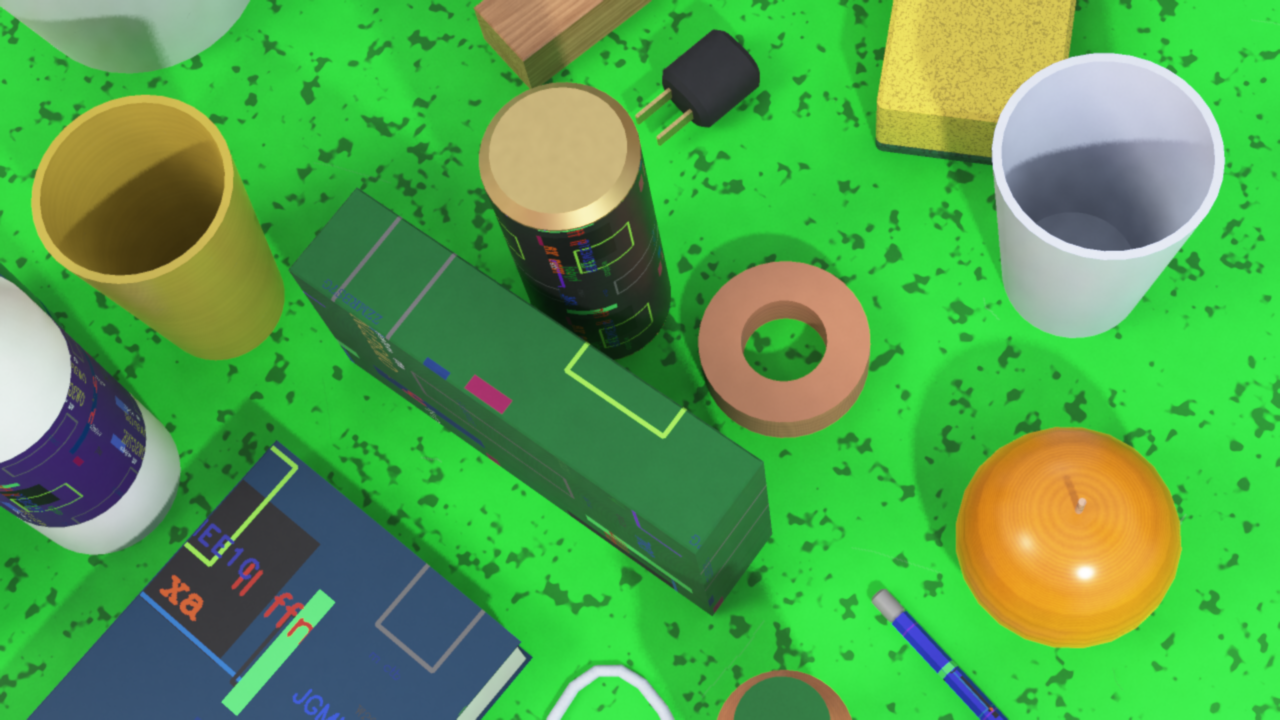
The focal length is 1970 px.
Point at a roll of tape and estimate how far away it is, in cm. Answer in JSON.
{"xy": [769, 303], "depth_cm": 73.4}
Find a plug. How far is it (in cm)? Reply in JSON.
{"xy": [705, 82], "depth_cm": 76.2}
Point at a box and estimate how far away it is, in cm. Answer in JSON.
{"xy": [539, 400], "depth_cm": 64.9}
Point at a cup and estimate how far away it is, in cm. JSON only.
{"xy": [1099, 187], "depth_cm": 73.1}
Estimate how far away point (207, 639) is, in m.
0.700
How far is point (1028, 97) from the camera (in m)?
0.664
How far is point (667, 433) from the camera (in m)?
0.641
